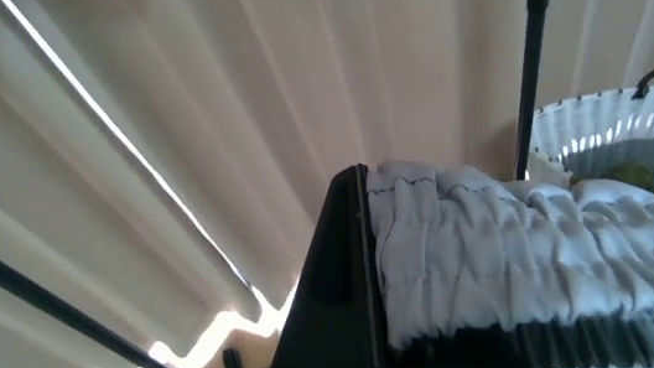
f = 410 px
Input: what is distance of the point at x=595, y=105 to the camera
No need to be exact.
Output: Somewhere near 81 cm.
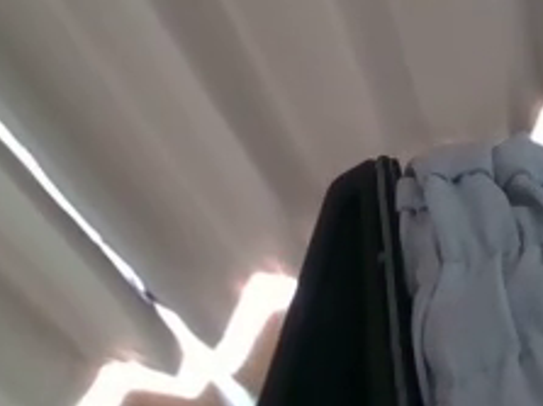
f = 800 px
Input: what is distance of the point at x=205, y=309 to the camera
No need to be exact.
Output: Somewhere near 124 cm.
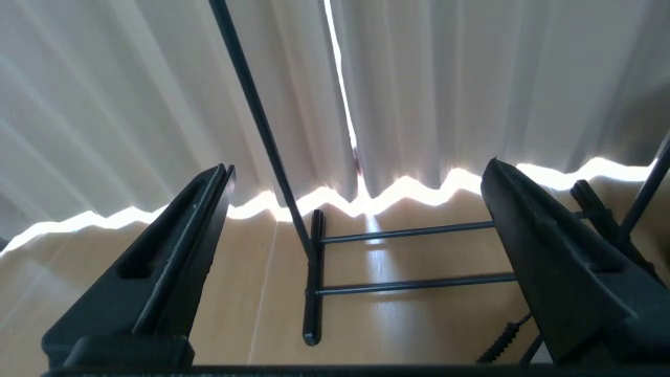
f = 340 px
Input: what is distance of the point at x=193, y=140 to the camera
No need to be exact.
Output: Somewhere near 105 cm.
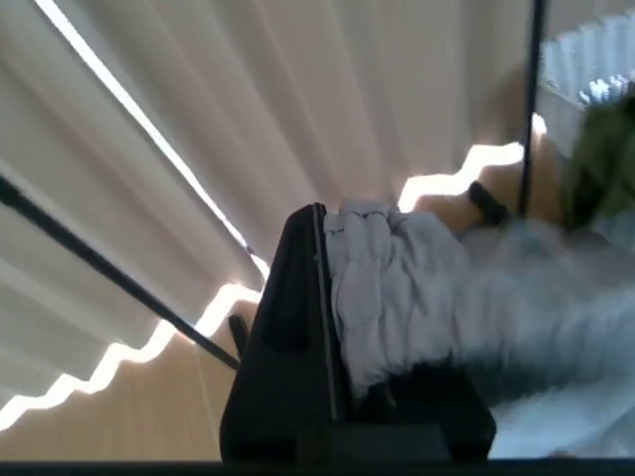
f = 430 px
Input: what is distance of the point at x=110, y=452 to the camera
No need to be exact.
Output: Somewhere near 116 cm.
